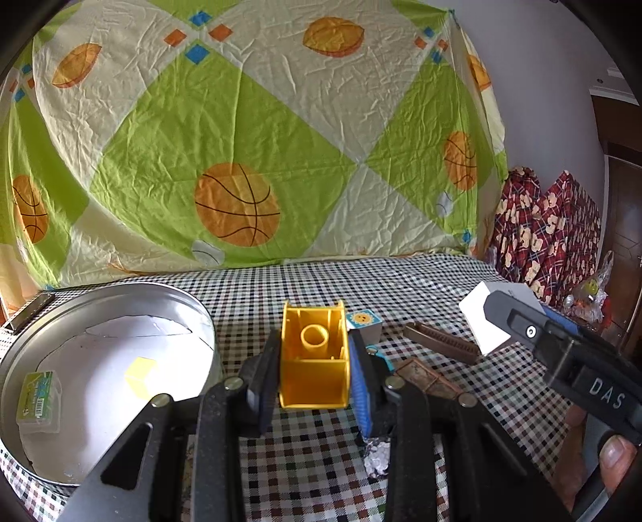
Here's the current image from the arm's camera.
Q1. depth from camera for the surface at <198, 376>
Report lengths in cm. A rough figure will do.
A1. around 21cm

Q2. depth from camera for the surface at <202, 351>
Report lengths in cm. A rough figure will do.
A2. around 24cm

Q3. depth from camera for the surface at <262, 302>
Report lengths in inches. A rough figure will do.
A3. around 14in

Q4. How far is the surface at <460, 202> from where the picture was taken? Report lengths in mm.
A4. around 544mm

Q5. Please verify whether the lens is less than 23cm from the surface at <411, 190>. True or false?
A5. false

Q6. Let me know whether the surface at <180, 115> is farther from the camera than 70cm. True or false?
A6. false

